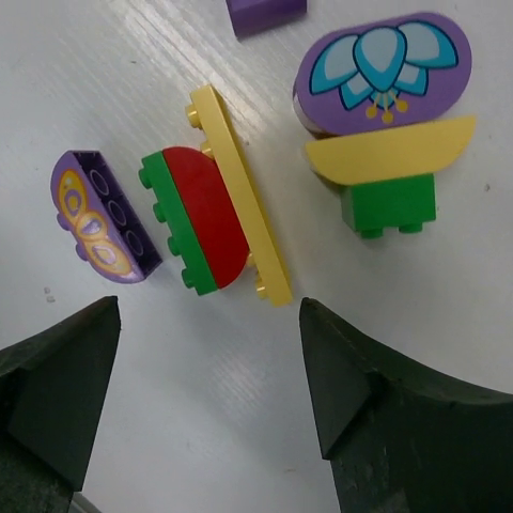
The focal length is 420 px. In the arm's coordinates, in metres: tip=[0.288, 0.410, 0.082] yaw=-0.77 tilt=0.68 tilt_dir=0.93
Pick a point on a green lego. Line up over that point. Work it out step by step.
Green lego: pixel (156, 176)
Spot straight below the gripper: (219, 283)
Offset right in the picture: about -0.026 m
Offset up in the picture: about 0.046 m
Picture right, in the arm's axes = (cos(yaw), sin(yaw)) = (cos(-0.77), sin(-0.77)) = (0.718, -0.696)
Picture up, in the arm's axes = (-sin(yaw), cos(yaw)) = (0.696, 0.718)
Move = offset right * picture right + offset up * picture up = -0.026 * (0.718, -0.696) + 0.046 * (0.696, 0.718) = (0.013, 0.051) m
Target = tip + move = (0.288, 0.410) + (0.013, 0.051) = (0.301, 0.461) m
Length of the move = sqrt(0.013^2 + 0.051^2) = 0.053 m
Lined up to begin with (within 0.02 m)? 0.053 >= 0.02, so no
